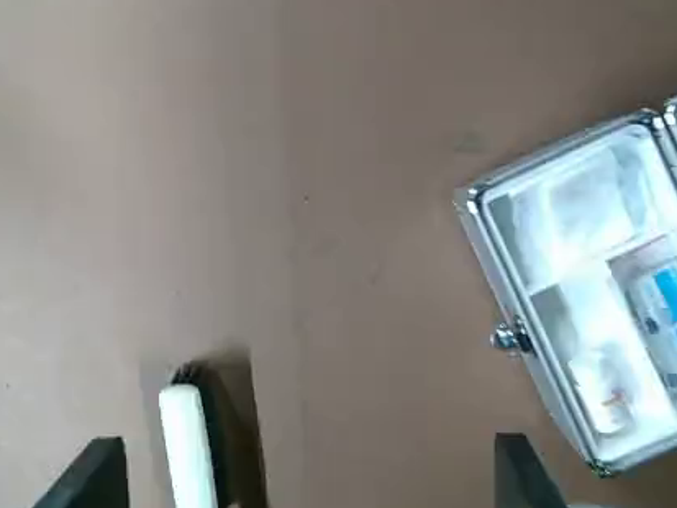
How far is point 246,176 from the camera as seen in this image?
2.010 ft

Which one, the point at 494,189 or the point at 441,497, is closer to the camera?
the point at 494,189

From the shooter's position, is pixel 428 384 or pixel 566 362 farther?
pixel 428 384

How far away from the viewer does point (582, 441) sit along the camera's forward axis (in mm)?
504

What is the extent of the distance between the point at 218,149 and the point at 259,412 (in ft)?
0.849

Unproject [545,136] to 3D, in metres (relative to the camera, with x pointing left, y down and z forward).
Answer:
(-0.196, -0.111, 0.592)

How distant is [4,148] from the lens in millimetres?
625

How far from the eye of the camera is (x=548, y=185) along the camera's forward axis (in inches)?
19.12

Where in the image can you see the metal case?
(628, 289)

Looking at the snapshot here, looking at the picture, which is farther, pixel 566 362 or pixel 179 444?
pixel 179 444

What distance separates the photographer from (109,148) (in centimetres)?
61.8

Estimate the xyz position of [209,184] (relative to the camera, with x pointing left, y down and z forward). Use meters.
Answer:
(0.125, -0.068, 0.615)

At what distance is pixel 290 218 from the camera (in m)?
0.613

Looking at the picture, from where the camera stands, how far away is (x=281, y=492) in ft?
2.090

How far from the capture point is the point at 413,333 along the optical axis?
616mm

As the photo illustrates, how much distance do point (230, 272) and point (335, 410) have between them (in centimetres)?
16.8

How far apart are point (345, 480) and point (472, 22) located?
1.509ft

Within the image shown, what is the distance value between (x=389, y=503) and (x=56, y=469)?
0.333 meters
